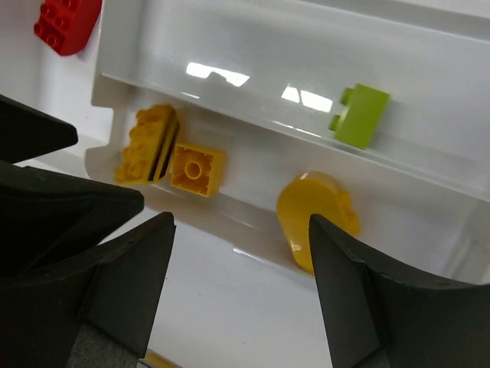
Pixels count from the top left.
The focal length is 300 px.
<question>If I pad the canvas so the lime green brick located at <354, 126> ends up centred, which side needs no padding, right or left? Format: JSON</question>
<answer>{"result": "left"}</answer>
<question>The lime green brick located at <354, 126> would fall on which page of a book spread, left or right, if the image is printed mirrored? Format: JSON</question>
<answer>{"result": "left"}</answer>
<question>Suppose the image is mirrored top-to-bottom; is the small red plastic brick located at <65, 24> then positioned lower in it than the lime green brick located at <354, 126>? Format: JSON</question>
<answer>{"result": "yes"}</answer>
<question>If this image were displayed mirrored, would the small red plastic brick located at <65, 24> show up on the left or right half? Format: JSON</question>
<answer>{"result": "right"}</answer>
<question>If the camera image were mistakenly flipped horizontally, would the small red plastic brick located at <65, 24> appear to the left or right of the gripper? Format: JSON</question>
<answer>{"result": "right"}</answer>
